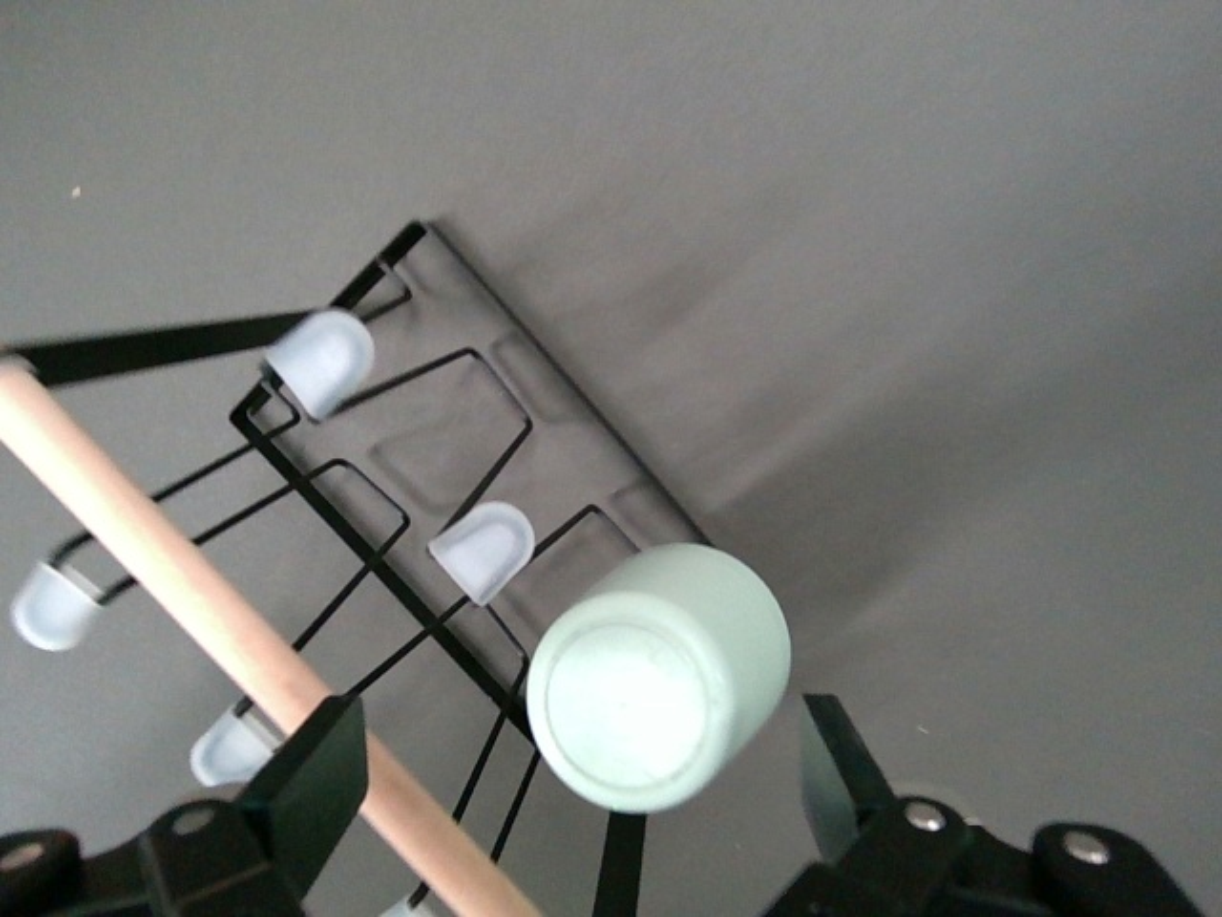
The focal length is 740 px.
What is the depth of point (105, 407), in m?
0.353
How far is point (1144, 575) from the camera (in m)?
0.328
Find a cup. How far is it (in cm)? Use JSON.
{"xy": [659, 675], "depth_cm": 18.6}
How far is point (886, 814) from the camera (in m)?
0.106
